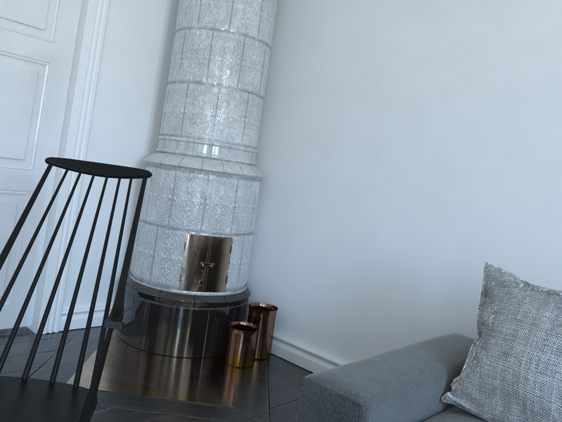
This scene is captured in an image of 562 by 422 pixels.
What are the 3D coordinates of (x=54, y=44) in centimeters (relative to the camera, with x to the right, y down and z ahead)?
(-126, -92, 282)

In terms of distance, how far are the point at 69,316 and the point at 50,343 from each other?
130cm

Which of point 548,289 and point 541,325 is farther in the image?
point 548,289

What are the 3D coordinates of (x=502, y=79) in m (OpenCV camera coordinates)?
(1.01, -0.60, 2.36)

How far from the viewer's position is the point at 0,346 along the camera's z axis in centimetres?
272

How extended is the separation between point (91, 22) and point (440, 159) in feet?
6.71

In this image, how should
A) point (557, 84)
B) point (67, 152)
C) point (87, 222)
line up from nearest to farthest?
point (557, 84) → point (67, 152) → point (87, 222)

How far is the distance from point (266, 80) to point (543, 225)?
1738mm

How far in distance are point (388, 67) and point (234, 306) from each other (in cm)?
159

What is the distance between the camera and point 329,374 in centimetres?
161

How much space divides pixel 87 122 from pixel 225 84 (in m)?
0.82

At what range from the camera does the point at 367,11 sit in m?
2.86

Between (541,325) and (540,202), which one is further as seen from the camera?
(540,202)

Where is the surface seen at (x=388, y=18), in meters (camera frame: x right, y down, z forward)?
(0.59, -1.05, 2.77)

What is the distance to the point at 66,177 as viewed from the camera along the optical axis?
9.58 feet

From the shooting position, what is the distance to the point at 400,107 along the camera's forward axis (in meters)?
2.70

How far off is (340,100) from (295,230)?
808 millimetres

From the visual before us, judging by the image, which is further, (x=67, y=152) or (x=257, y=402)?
(x=67, y=152)

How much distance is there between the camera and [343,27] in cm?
297

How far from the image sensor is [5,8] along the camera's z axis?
102 inches

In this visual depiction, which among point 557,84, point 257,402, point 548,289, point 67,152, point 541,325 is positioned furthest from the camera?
point 67,152

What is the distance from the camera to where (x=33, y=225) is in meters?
2.91

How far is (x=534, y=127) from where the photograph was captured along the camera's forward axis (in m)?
2.26
